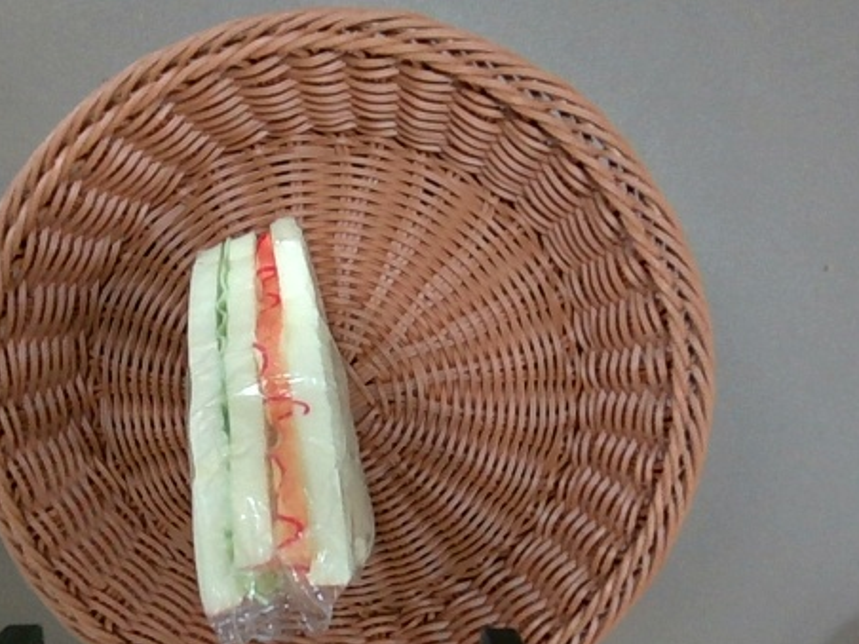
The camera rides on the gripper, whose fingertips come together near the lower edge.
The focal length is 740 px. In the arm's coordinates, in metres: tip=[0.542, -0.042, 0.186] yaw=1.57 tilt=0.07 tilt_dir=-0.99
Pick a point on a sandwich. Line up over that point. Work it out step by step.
Sandwich: pixel (272, 432)
Going straight down, the gripper lands at: (294, 530)
Gap right in the picture: about -0.008 m
Gap up in the picture: about 0.026 m
Picture right, in the arm's axes = (cos(yaw), sin(yaw)) = (cos(1.57), sin(1.57)) = (0.001, 1.000)
Picture up, in the arm's axes = (-sin(yaw), cos(yaw)) = (-1.000, 0.001)
Move = gap right * picture right + gap up * picture up = -0.008 * (0.001, 1.000) + 0.026 * (-1.000, 0.001) = (-0.026, -0.008) m
New position = tip + move = (0.542, -0.042) + (-0.026, -0.008) = (0.516, -0.050) m
Length of the move = sqrt((-0.026)^2 + (-0.008)^2) = 0.027 m
Lined up before moving (within 0.02 m)? 0.027 >= 0.02, so no
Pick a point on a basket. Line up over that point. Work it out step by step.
Basket: pixel (508, 223)
Going straight down, the gripper lands at: (294, 530)
Gap right in the picture: about 0.082 m
Gap up in the picture: about 0.095 m
Picture right, in the arm's axes = (cos(yaw), sin(yaw)) = (cos(1.57), sin(1.57)) = (0.001, 1.000)
Picture up, in the arm's axes = (-sin(yaw), cos(yaw)) = (-1.000, 0.001)
Move = gap right * picture right + gap up * picture up = 0.082 * (0.001, 1.000) + 0.095 * (-1.000, 0.001) = (-0.095, 0.082) m
New position = tip + move = (0.542, -0.042) + (-0.095, 0.082) = (0.447, 0.040) m
Length of the move = sqrt((-0.095)^2 + 0.082^2) = 0.125 m
Lined up before moving (within 0.02 m)? 0.125 >= 0.02, so no
